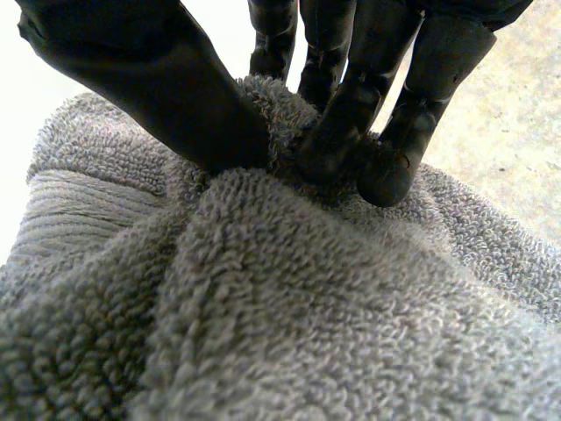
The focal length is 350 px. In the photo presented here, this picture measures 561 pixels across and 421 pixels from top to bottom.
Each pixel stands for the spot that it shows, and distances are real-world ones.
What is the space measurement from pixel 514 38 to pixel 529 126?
16.5cm

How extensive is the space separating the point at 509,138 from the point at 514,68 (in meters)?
0.120

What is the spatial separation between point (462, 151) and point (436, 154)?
4.8 cm

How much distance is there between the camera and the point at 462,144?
62.3 centimetres

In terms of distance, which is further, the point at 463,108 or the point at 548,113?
the point at 463,108

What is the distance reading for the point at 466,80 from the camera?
0.636 m

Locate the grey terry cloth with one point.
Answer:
(264, 299)

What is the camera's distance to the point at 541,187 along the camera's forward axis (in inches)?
20.47

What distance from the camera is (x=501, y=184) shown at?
56.2 centimetres

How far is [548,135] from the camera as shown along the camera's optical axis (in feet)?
1.717

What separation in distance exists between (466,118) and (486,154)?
8.0 cm

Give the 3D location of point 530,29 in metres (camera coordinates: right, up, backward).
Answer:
(0.418, 0.294, -0.565)

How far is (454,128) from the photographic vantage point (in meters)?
0.639

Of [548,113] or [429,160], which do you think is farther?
[429,160]

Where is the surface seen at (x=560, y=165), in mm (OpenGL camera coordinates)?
(419, 63, -506)

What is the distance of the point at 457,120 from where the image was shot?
0.637 metres

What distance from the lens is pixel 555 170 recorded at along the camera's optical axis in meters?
0.510
